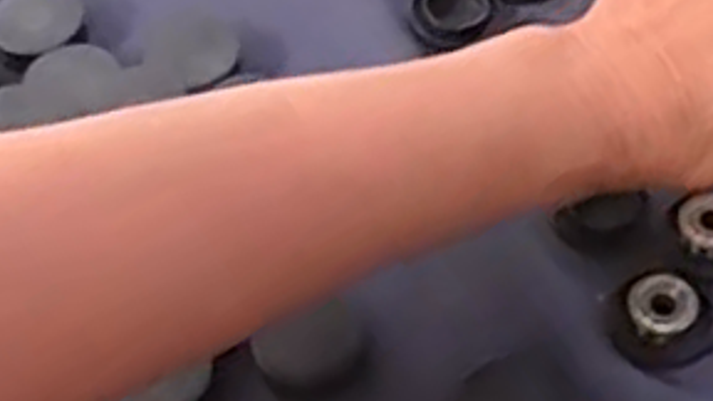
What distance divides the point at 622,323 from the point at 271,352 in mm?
110

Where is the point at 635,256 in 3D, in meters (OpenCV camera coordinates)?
(0.091, 0.018, 0.456)

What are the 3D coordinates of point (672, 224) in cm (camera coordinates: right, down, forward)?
(10.5, 0.8, 46.1)

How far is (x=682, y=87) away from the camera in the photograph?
0.397 m

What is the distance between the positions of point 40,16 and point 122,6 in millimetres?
36

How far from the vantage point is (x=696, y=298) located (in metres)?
0.435

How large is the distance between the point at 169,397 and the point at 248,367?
0.094ft

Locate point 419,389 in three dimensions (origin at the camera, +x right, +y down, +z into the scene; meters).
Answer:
(0.019, 0.057, 0.430)

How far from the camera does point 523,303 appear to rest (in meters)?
0.443

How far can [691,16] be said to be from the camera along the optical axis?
1.333ft

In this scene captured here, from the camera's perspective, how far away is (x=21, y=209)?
327 mm

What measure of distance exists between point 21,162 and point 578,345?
0.189 m

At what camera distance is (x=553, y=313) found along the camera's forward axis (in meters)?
0.443

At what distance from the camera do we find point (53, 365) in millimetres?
334

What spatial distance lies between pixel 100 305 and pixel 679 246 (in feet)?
0.679

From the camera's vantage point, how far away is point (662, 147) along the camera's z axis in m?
0.397

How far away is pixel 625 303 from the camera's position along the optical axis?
1.452 feet

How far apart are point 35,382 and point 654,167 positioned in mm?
180
